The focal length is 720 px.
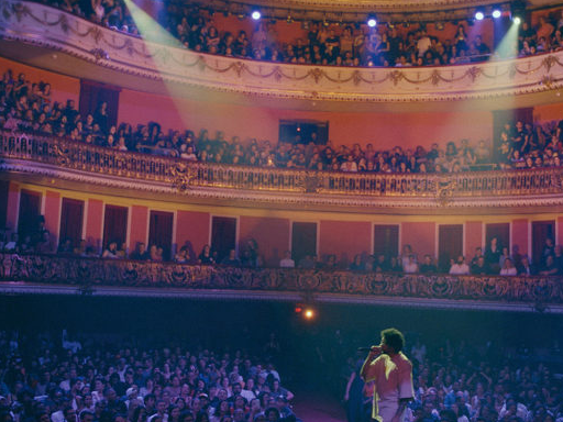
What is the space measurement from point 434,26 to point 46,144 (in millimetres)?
14382

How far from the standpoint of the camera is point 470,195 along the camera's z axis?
22643mm

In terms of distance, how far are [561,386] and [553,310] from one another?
362cm

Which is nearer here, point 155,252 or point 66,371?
point 66,371

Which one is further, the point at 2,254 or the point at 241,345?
the point at 241,345

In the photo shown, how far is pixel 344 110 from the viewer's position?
1041 inches

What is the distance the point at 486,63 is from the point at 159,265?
12.4 m

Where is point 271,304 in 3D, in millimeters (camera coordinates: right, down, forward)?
(-334, 3054, 23551)

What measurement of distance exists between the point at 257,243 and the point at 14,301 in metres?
8.52

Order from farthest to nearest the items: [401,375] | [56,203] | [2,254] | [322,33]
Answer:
[322,33], [56,203], [2,254], [401,375]

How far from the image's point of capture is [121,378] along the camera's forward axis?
15.4m

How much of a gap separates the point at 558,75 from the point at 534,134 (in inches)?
77.0

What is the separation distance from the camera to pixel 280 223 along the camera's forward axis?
2562 centimetres

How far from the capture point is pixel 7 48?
2047cm

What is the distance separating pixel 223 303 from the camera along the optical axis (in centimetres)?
2341

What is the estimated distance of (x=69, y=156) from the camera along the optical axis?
2028cm

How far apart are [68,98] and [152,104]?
301 cm

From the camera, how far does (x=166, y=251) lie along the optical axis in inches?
952

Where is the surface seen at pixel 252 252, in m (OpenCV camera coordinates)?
(-0.93, 1.33, 23.32)

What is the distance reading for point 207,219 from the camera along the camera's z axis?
81.9ft

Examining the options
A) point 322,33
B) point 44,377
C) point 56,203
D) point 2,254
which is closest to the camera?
point 44,377

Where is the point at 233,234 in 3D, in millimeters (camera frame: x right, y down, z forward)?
(-1658, 821, 25211)

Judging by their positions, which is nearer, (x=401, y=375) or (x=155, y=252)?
(x=401, y=375)
